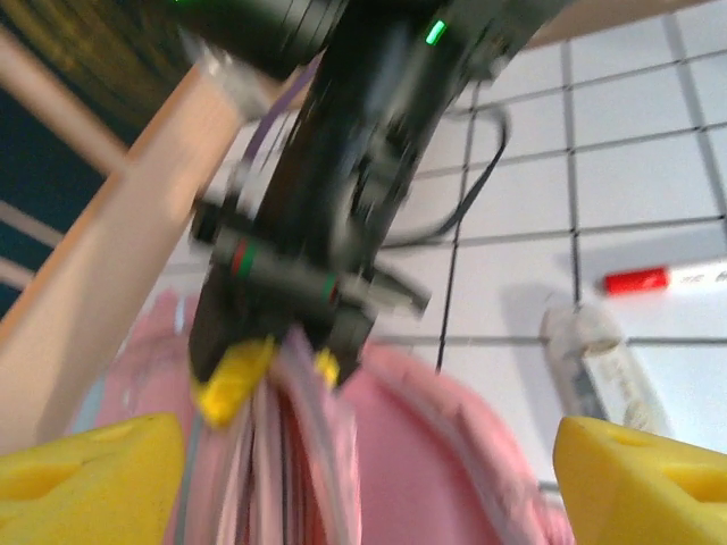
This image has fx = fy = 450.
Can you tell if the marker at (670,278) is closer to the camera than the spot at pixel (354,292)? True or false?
False.
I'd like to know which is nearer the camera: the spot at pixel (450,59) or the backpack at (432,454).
That's the spot at pixel (450,59).
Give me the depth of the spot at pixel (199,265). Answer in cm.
It's about 56.9 cm away.
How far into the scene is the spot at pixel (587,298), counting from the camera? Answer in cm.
Depth: 33.1 cm.
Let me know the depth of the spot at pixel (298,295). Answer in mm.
The camera is 173 mm from the spot at pixel (298,295).
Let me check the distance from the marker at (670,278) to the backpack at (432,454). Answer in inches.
Around 8.0 in.
